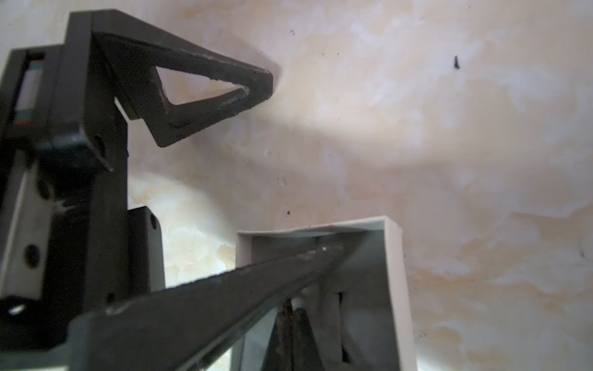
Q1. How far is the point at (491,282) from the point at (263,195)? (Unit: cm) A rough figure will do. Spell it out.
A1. Twelve centimetres.

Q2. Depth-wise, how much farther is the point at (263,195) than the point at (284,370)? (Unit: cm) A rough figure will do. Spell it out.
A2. Eight centimetres.

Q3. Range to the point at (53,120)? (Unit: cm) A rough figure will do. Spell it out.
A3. Seven centimetres.

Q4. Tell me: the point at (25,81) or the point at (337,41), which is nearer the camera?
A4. The point at (25,81).

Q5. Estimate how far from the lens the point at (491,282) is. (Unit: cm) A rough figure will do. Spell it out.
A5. Eleven centimetres.

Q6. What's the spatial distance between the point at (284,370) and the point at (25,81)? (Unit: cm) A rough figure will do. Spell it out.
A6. Twelve centimetres.

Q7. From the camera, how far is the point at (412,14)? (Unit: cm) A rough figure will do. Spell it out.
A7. Thirteen centimetres.

